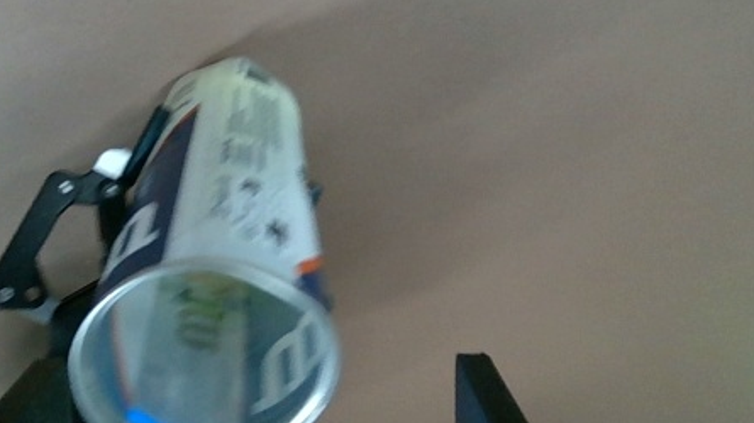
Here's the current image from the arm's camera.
Counting only the direction the gripper points, the can at (x=207, y=352) is ahead of the jaw tips by 6.6cm.
Relative to the gripper, the can at (x=207, y=352) is on the left.
